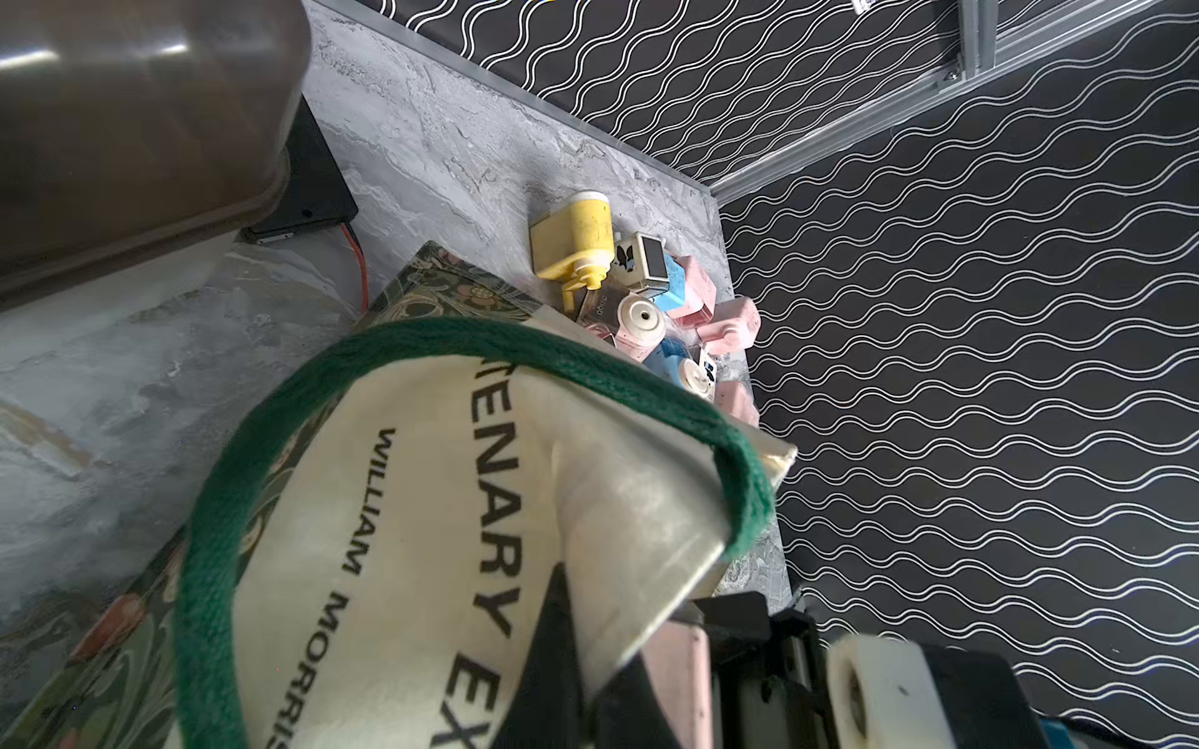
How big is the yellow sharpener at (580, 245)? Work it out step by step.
Real size ≈ 8.7 cm
Opposite edges: (540, 277), (610, 223)
Size in the image = √((610 - 540)² + (277 - 223)²) = 88 px
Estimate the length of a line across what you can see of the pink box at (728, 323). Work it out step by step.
Real size ≈ 7.4 cm
Opposite edges: (721, 302), (737, 350)
Size in the image = √((737 - 721)² + (350 - 302)²) = 51 px
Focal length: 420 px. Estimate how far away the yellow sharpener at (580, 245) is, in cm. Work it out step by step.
Distance from the camera = focal length × real size / size in the image = 420 × 8.7 / 88 = 41.5 cm
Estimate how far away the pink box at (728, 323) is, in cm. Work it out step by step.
Distance from the camera = focal length × real size / size in the image = 420 × 7.4 / 51 = 60.9 cm
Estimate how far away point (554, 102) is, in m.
0.531
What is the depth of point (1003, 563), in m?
0.602
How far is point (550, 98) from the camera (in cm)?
52.3
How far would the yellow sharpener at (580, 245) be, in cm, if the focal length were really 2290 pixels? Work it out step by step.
Distance from the camera = focal length × real size / size in the image = 2290 × 8.7 / 88 = 226.4 cm
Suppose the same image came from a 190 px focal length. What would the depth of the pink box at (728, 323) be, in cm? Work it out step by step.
Distance from the camera = focal length × real size / size in the image = 190 × 7.4 / 51 = 27.6 cm
